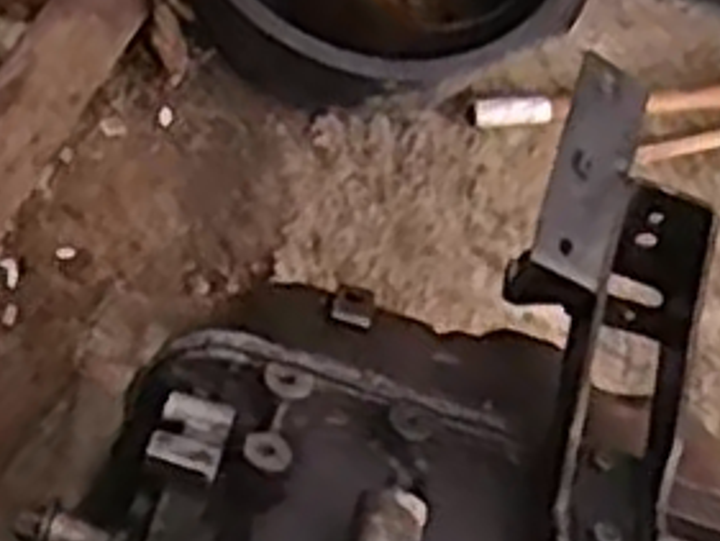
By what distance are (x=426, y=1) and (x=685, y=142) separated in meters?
0.322

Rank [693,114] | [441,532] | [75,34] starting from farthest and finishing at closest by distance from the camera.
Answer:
1. [693,114]
2. [75,34]
3. [441,532]

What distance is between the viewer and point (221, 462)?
2.175 ft

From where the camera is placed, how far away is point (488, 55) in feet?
4.899

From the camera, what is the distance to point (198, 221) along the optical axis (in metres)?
1.536

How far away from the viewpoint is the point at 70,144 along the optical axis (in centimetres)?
153.8

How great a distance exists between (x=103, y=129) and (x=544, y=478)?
952mm

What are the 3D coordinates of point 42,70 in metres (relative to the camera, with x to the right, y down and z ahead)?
(-0.315, -0.198, 1.492)

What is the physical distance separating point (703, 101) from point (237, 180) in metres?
0.525

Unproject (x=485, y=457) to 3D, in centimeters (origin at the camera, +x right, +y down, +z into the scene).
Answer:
(5.7, 8.5, 70.8)

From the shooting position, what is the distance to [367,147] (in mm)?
1601

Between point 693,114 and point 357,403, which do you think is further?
point 693,114

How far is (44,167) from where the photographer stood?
1.502 m

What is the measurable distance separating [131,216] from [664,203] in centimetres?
86.6

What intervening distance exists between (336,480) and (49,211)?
0.875 metres

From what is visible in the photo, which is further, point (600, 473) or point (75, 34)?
point (75, 34)

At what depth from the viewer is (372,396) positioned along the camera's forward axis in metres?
0.706

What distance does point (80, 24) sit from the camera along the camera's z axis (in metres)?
1.520

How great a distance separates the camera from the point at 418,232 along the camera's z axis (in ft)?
5.185

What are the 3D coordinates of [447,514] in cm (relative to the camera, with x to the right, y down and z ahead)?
(3.9, 10.8, 69.1)

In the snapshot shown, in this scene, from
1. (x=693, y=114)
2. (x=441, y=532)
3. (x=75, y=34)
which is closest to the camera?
(x=441, y=532)

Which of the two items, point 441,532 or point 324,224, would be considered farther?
point 324,224

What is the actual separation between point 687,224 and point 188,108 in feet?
3.002
